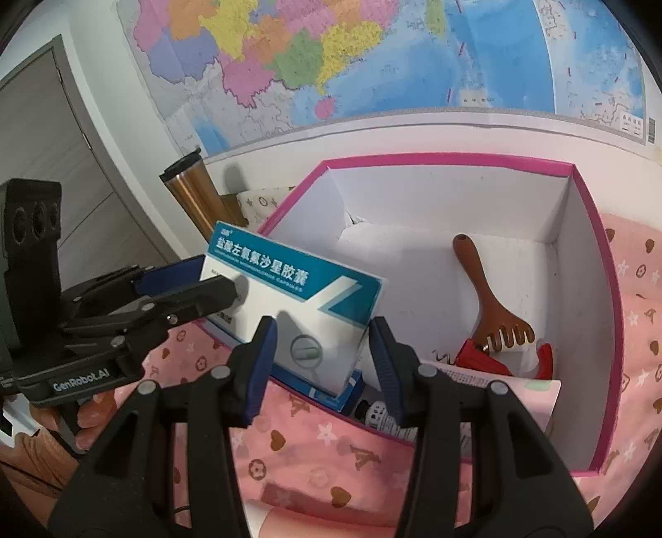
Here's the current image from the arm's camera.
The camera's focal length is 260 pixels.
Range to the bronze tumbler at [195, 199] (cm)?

39.3 centimetres

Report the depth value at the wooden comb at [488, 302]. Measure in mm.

192 millimetres

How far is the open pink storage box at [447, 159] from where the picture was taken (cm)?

21.7 centimetres

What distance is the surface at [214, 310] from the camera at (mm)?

126 millimetres

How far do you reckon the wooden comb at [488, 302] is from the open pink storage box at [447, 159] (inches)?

5.6 inches

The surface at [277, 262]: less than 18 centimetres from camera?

Yep

